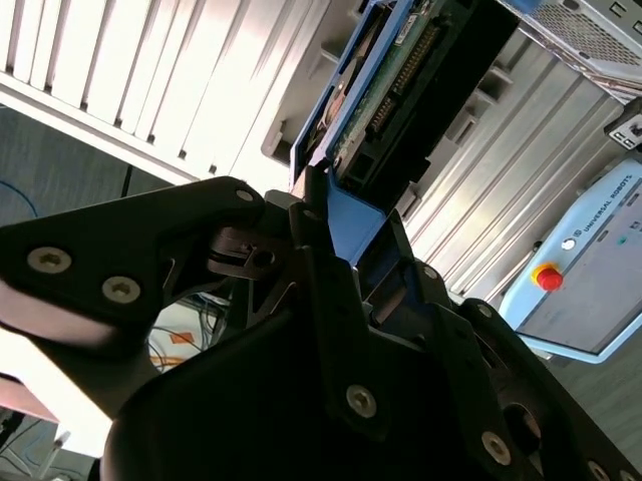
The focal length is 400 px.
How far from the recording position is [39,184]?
4.618 feet

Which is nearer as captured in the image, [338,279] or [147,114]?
[338,279]

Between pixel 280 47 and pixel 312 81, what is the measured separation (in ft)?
0.159

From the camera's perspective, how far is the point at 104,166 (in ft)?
4.489

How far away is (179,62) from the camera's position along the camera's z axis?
1.411 ft

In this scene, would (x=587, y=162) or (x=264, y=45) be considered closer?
(x=264, y=45)

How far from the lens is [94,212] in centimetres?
8.0

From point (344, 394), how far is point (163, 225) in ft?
0.168

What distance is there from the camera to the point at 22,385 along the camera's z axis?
7.6 cm

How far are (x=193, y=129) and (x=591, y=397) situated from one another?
7.810ft

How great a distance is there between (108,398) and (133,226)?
0.034 metres

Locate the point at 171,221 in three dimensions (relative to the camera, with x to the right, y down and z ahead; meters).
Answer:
(-0.033, -0.004, 0.087)

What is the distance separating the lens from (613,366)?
1902 mm

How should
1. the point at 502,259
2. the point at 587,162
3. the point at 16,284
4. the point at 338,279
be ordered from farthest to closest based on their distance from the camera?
the point at 502,259 → the point at 587,162 → the point at 338,279 → the point at 16,284

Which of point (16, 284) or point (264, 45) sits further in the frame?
point (264, 45)

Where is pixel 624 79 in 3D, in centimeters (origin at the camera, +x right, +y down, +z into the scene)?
(27.7, -14.4, 35.7)

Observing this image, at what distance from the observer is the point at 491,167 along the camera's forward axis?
0.492 meters

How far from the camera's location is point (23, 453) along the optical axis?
205.1 cm

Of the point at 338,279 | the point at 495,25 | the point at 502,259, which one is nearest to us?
the point at 338,279

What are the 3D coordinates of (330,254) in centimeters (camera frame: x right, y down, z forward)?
(0.3, 0.4, 10.2)

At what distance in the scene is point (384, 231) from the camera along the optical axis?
0.451ft

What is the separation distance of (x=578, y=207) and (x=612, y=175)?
1.94 inches

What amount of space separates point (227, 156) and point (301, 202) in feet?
1.294
